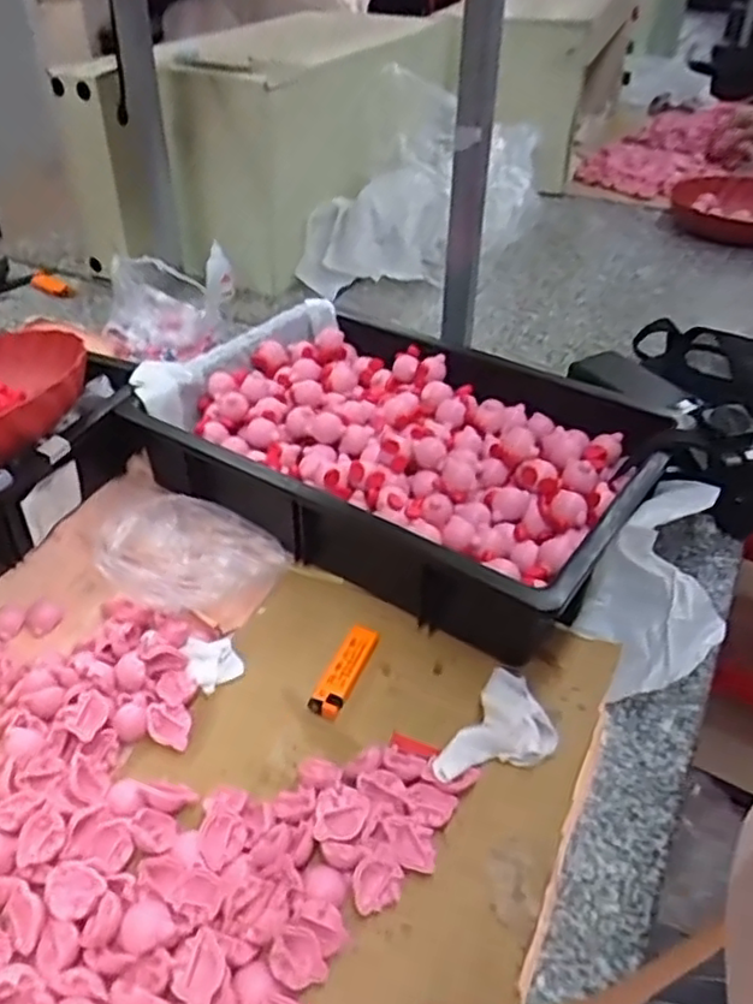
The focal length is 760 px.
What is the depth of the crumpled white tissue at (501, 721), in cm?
51.8
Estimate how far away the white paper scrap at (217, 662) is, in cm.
57.8
